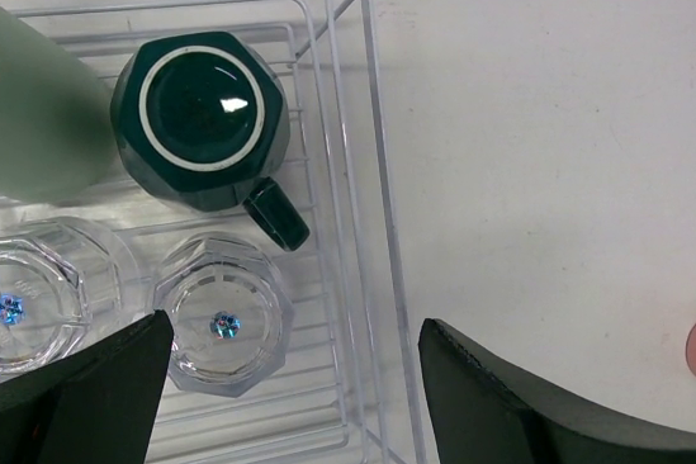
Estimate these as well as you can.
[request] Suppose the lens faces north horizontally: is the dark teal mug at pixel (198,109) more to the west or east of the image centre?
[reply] west
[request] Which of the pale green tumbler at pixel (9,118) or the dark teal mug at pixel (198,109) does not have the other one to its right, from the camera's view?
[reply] the dark teal mug
